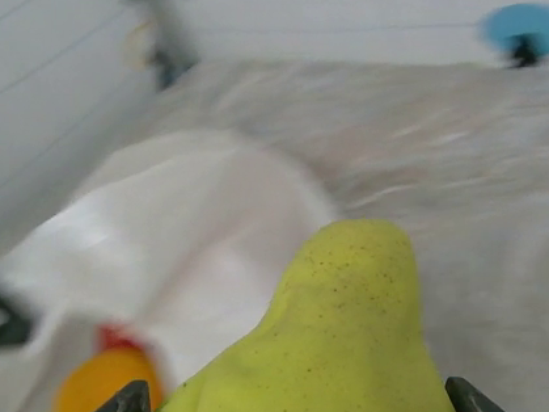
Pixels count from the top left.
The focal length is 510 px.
Determine whether the fruit at (315, 403) is positioned at a distance of less than 0.04 m from the camera. Yes or no? No.
Say the depth of the spot at pixel (482, 340). Give it in m. 0.331 m.
How far is the fruit at (315, 403) from the spot at pixel (349, 162)? Give it in m. 0.460 m.
Is the distance from the camera to the spot at pixel (123, 143) greater than the distance to the spot at pixel (320, 101)? Yes or no? Yes.
What's the distance to the spot at pixel (291, 125) from the camera position? Give it in m. 0.615 m.
Based on this photo, what's the distance between the spot at pixel (123, 143) and the spot at pixel (482, 340)? Give it in m. 0.575 m.
